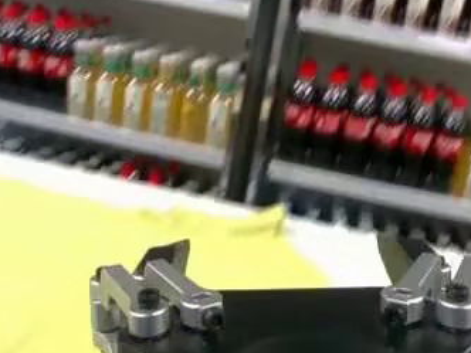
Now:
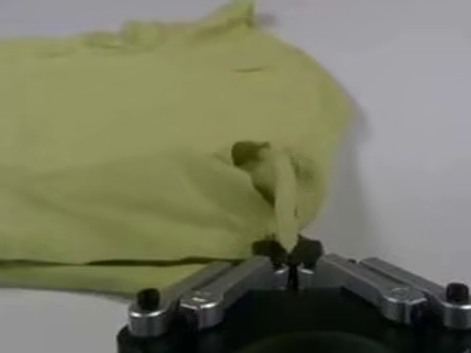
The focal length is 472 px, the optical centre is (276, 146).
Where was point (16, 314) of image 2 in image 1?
out of view
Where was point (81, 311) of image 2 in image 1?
out of view
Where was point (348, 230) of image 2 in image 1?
out of view
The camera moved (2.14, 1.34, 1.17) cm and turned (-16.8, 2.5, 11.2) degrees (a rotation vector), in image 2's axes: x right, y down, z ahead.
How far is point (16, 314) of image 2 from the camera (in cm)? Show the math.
Match in image 1: out of view, so can't triangulate
Estimated depth ~ 22.6 cm
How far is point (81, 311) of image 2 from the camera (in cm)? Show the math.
Match in image 1: out of view, so can't triangulate
Estimated depth ~ 22.6 cm
